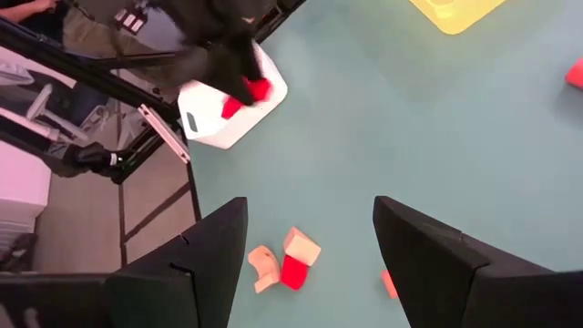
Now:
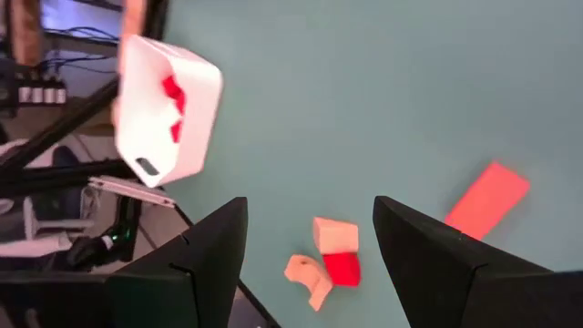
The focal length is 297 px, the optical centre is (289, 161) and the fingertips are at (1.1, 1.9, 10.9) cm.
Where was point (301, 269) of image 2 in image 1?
[263, 258]
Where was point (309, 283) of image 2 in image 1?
[261, 271]
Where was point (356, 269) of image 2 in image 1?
[303, 277]
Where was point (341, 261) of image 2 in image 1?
[296, 265]
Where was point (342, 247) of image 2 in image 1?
[302, 257]
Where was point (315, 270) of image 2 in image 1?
[272, 263]
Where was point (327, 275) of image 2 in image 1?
[278, 272]
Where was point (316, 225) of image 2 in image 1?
[292, 232]
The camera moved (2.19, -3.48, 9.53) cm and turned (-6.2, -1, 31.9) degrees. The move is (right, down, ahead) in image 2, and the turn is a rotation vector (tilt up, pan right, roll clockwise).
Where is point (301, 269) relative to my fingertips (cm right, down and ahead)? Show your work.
Match in image 1: (263, 258)
Lens distortion: small
With the camera's turn undone = (263, 258) rotated by (6.2, 1, -31.9) degrees = (314, 223)
Shift in y = 223 - 269 = -46 px
Pixels from centre = 223 - 161 = 62 px
Depth = (focal length × move down - pixels from centre × move ahead) / shift = (297 × (-3.48) - 62 × 9.53) / (-46) = (-1033.56 - 590.86) / (-46) = -1624.42 / (-46) = 35.3 cm
Right of the camera = (x - centre x) × depth / focal length = (301 - 289) × 35.3 / 297 = 1.4 cm
Down from the camera = (y - centre y) × depth / focal length = (269 - 161) × 35.3 / 297 = 12.8 cm
From the fingertips = (right, down, depth) - fingertips = (1.4, 12.8, 35.3) - (1.1, 1.9, 10.9) = (0.3, 10.9, 24.4) cm
Would the fingertips close on that exact spot? no
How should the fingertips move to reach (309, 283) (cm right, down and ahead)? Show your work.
Match in image 1: (261, 271)
Lens distortion: small
With the camera's turn undone = (261, 271) rotated by (6.2, 1, -31.9) degrees = (319, 234)
Shift in y = 234 - 283 = -49 px
Pixels from centre = 234 - 161 = 73 px
Depth = (focal length × move down - pixels from centre × move ahead) / shift = (297 × (-3.48) - 73 × 9.53) / (-49) = (-1033.56 - 695.69) / (-49) = -1729.25 / (-49) = 35.3 cm
Right of the camera = (x - centre x) × depth / focal length = (309 - 289) × 35.3 / 297 = 2.4 cm
Down from the camera = (y - centre y) × depth / focal length = (283 - 161) × 35.3 / 297 = 14.5 cm
From the fingertips = (right, down, depth) - fingertips = (2.4, 14.5, 35.3) - (1.1, 1.9, 10.9) = (1.3, 12.6, 24.4) cm
Would the fingertips close on that exact spot? no
